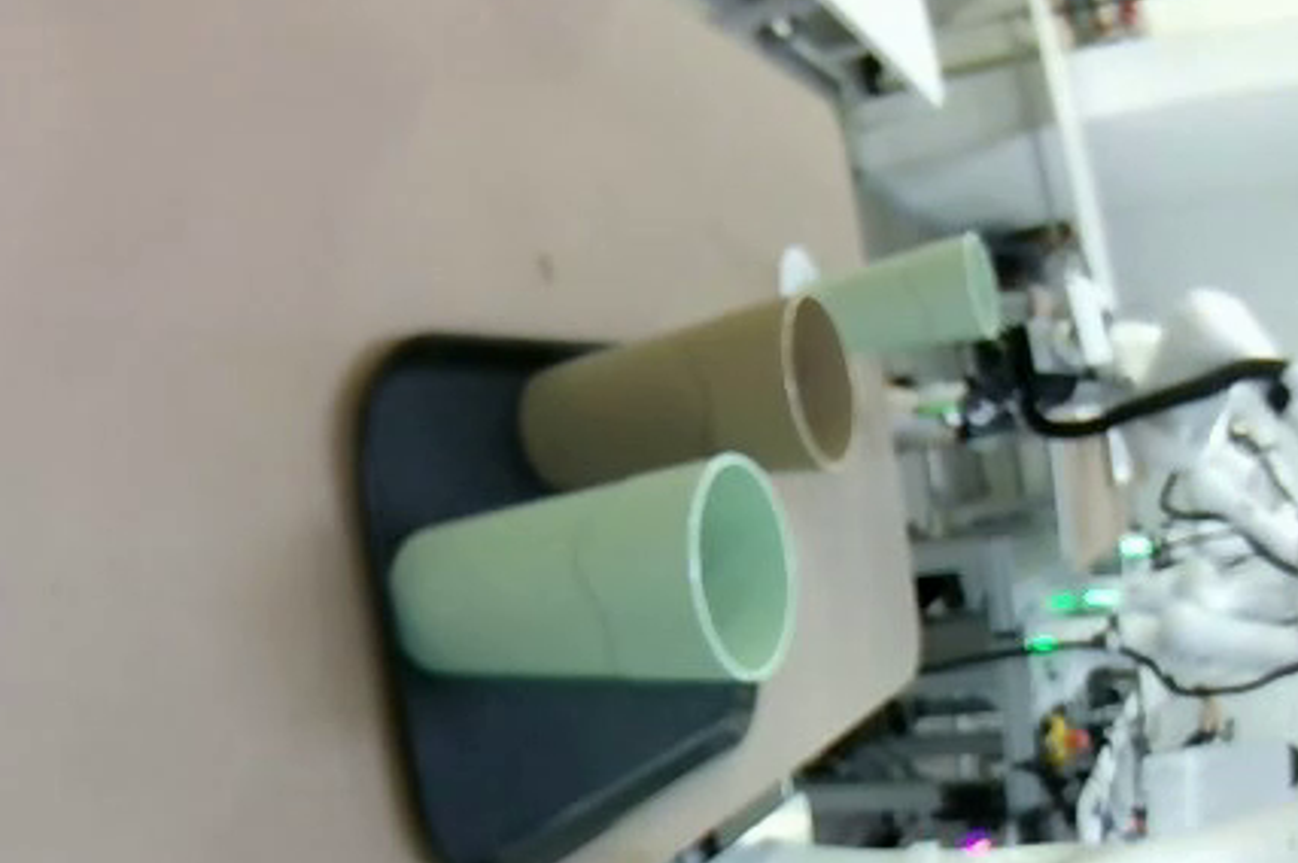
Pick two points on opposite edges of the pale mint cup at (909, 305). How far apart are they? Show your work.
Actual size ~ 7.5 cm
Edges: (897, 257), (920, 349)
Apparent size = sqrt((920 - 897)**2 + (349 - 257)**2) = 95 px
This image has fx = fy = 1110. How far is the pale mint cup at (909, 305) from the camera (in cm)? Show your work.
Depth = focal length * actual size / apparent size = 1110 * 7.5 / 95 = 87.6 cm
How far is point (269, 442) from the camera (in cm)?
42.3
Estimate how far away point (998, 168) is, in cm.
354.6
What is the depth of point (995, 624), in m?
2.28
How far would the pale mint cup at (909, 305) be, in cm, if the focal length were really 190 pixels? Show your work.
Depth = focal length * actual size / apparent size = 190 * 7.5 / 95 = 15.0 cm
